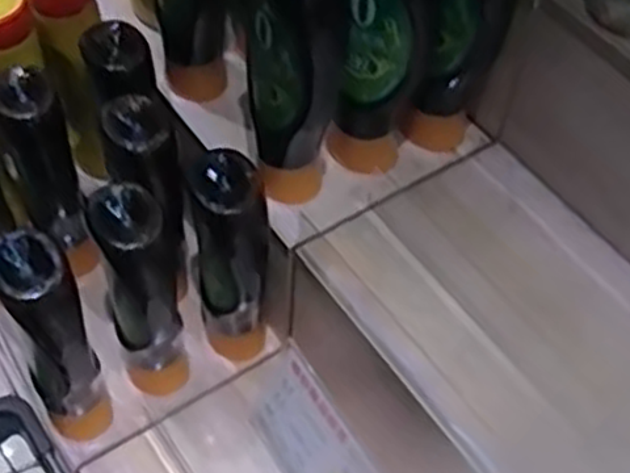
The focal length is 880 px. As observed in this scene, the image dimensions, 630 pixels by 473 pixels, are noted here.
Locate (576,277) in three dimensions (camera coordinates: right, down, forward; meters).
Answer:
(0.188, 0.030, 0.639)

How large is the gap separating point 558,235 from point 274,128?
0.744 feet

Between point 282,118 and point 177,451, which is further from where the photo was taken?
point 177,451

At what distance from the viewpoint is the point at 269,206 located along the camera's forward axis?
0.63 metres

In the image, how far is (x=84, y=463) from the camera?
708 millimetres

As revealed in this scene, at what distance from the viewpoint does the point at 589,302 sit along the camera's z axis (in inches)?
24.73

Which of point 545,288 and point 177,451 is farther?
point 177,451

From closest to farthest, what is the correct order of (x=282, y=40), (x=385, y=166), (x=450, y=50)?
(x=282, y=40), (x=450, y=50), (x=385, y=166)

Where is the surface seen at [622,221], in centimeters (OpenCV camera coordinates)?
(23.7, -1.2, 68.6)

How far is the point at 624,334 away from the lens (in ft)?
2.02

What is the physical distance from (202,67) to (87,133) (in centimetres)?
17.8

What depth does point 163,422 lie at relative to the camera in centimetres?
72.8

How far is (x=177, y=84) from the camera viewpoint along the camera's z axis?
2.438 feet

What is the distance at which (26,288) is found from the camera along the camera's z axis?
0.57 m

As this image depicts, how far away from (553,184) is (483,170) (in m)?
0.06

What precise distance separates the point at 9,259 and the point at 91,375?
0.377 ft

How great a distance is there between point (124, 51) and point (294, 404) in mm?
307

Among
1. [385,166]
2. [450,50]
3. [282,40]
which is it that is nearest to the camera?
[282,40]

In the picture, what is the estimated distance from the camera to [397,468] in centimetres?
66.9

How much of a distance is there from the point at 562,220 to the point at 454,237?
0.09 m

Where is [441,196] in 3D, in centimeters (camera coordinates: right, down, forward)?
(9.7, -3.1, 68.2)

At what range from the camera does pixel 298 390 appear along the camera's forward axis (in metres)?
0.67
